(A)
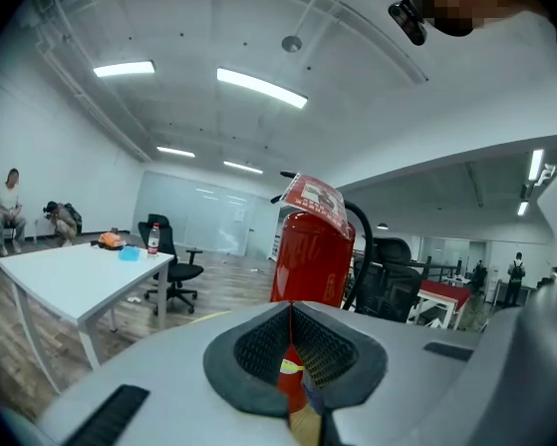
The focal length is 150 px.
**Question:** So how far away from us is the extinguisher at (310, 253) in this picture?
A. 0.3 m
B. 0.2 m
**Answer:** B

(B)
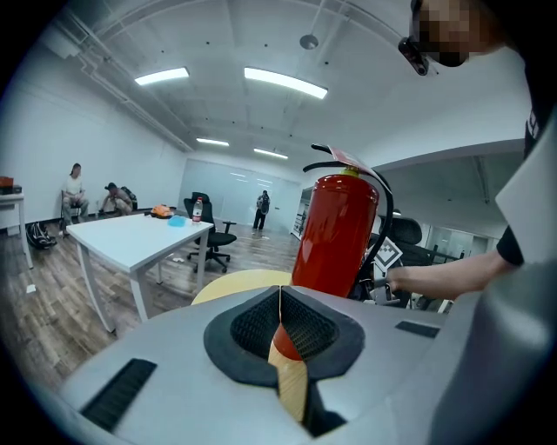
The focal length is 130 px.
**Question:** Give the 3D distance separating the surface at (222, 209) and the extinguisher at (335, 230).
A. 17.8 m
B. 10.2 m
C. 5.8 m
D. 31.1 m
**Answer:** C

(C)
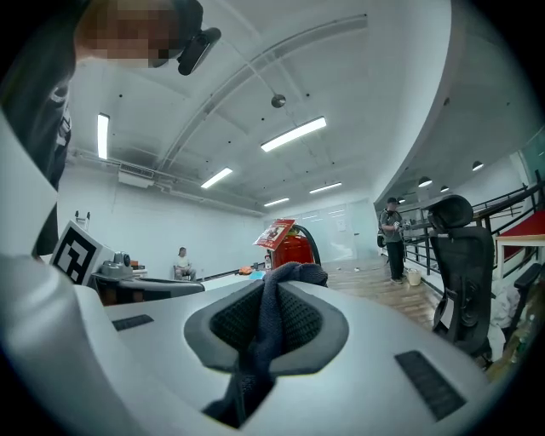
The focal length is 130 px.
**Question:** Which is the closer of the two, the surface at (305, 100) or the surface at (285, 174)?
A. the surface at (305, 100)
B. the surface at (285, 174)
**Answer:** A

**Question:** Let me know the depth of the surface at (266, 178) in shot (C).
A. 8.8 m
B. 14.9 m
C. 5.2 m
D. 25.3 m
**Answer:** C

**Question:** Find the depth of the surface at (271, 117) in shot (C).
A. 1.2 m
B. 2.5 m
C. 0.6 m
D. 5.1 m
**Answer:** B

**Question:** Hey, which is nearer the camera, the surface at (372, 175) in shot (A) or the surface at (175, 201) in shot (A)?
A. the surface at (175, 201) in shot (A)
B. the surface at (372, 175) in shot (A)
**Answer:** B

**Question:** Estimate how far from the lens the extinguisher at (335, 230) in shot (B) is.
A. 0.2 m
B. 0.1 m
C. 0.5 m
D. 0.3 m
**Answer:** A

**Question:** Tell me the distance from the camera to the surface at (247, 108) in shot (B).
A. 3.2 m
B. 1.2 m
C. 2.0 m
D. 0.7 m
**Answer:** A

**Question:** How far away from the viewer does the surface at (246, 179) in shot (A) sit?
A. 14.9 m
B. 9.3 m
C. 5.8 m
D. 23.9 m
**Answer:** C

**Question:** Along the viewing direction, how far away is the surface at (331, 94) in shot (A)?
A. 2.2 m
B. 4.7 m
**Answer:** A

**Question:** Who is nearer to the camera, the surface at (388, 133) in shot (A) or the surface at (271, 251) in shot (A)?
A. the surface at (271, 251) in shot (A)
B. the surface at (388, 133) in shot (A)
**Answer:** B

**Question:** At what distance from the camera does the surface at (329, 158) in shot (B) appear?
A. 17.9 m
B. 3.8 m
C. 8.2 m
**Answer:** B

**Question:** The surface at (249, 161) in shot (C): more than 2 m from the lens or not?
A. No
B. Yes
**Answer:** B

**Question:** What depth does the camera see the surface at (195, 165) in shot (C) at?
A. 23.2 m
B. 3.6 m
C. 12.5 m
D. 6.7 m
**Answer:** B

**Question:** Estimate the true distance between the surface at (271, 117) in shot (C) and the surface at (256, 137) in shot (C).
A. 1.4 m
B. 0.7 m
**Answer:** B

